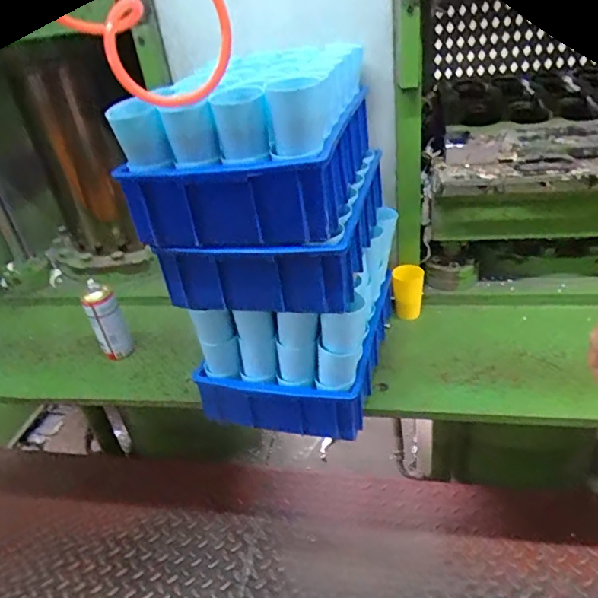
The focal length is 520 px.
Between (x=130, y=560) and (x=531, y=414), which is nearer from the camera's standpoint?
(x=531, y=414)

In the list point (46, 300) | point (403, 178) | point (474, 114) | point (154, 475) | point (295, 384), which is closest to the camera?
point (295, 384)

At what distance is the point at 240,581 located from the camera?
1.061m

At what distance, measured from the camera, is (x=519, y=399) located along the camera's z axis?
0.859m

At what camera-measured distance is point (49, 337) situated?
116.5 cm

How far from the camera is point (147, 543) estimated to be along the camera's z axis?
1.143 meters

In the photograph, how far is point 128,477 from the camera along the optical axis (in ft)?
4.431

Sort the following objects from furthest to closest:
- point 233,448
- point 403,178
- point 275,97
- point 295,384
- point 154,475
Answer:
point 233,448 → point 154,475 → point 403,178 → point 295,384 → point 275,97

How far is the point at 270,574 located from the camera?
1066mm

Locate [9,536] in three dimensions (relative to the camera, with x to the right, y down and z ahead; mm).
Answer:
(-651, 535, 1163)

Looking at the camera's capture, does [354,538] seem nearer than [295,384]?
No

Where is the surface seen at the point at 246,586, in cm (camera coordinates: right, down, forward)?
(-10.8, 58.6, 105.2)

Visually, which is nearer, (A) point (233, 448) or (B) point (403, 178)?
(B) point (403, 178)

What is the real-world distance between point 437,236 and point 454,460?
30.24 inches

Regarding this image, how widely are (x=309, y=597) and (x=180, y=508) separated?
377 mm

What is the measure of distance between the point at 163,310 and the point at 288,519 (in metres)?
0.540

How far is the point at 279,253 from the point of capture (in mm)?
642

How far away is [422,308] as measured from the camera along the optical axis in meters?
1.071

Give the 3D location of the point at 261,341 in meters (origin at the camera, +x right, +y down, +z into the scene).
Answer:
(-0.056, 0.064, 0.767)

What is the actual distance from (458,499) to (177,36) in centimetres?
109.3

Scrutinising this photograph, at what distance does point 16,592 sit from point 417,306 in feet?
3.364

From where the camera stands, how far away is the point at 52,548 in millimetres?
1147

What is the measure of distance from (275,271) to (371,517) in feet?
2.397
